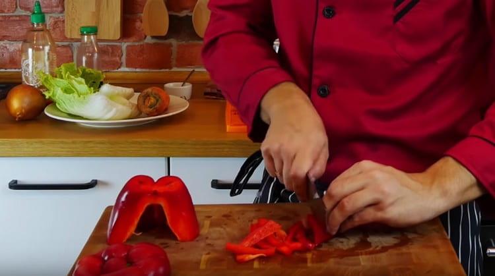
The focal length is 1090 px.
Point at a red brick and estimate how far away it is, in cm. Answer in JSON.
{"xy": [149, 56], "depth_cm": 225.1}
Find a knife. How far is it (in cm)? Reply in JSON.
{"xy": [317, 205], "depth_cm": 147.1}
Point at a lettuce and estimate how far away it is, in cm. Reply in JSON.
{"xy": [84, 95], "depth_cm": 195.8}
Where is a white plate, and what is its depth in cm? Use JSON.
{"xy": [138, 120], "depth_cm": 194.1}
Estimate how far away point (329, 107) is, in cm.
145.7
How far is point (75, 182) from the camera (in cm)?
191.8
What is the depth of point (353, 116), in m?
1.45
